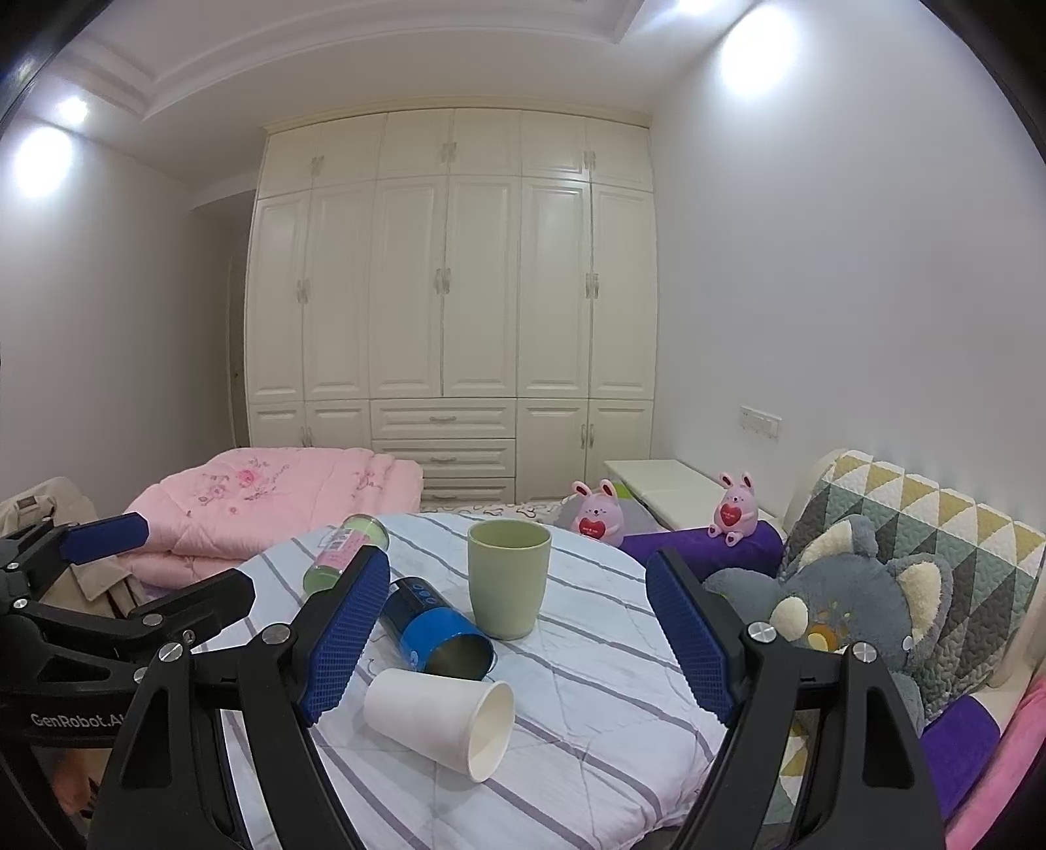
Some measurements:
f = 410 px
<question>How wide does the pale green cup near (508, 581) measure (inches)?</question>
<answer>around 3 inches</answer>
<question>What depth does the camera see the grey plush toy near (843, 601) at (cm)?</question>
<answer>around 49 centimetres</answer>
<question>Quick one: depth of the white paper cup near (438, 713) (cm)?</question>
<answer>around 20 centimetres</answer>
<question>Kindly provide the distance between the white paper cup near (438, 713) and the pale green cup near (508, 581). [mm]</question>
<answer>around 150 millimetres</answer>
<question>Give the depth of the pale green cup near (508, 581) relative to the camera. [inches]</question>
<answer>around 13 inches</answer>
